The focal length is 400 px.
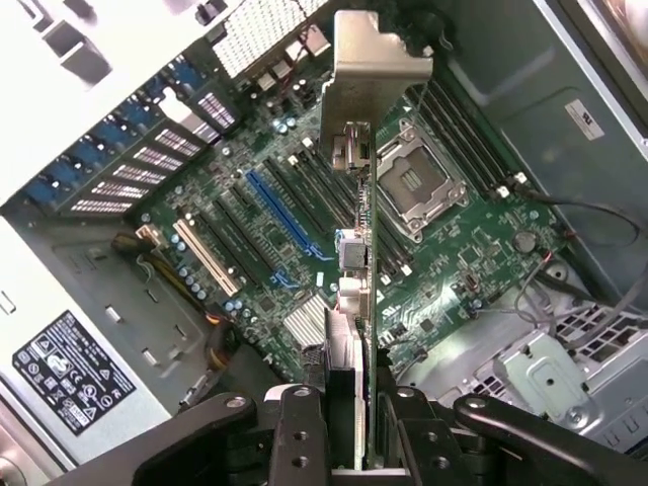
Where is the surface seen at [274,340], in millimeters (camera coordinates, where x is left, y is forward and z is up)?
(47, 389, -90)

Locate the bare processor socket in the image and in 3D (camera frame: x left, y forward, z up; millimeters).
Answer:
(415, 186), at (-88, 378, 58)

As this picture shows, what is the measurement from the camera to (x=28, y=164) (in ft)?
0.754

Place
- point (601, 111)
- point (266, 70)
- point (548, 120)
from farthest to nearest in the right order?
point (266, 70) > point (548, 120) > point (601, 111)

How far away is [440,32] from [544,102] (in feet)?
0.376

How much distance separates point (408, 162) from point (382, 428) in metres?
0.302

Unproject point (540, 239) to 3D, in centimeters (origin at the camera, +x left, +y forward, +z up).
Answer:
(-21.1, 38.5, 0.8)

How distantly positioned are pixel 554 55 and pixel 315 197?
0.704 ft

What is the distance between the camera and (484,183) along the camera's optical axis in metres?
0.377

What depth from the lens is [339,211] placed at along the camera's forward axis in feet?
1.244

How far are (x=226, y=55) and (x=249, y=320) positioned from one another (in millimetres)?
234

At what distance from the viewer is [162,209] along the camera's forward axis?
0.381m

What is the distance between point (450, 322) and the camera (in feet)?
1.279

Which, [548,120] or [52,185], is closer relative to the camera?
[52,185]

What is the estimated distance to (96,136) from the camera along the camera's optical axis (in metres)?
0.258

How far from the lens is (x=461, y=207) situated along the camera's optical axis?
1.252ft

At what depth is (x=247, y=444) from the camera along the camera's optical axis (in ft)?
0.320

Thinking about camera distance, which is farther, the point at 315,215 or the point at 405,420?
the point at 315,215
